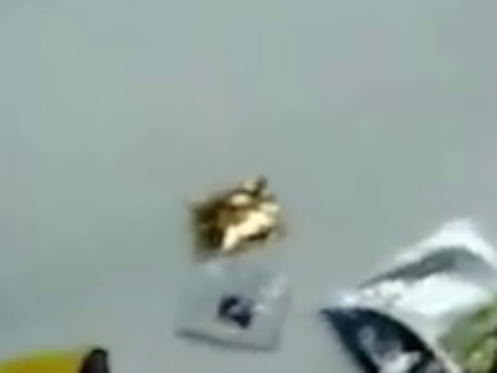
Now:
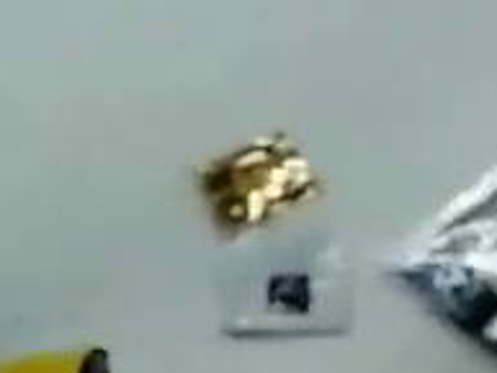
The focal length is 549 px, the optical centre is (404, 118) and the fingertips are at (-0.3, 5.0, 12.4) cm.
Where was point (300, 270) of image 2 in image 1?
[250, 295]
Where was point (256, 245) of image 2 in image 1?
[221, 270]
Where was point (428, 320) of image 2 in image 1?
[340, 354]
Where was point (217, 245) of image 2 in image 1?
[191, 266]
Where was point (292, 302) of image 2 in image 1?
[237, 319]
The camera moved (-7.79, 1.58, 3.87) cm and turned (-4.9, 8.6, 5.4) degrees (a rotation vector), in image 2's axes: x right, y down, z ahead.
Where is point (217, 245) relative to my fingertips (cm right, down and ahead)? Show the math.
Match in image 1: (191, 266)
Lens distortion: too large to triangulate
Depth ≈ 27.2 cm
Right of the camera ≈ -9.9 cm
Down from the camera ≈ 6.7 cm
Offset = (right, down, depth) − fingertips = (-9.9, 6.7, 27.2) − (-0.3, 5.0, 12.4) = (-9.6, 1.7, 14.8) cm
Between the fingers? no
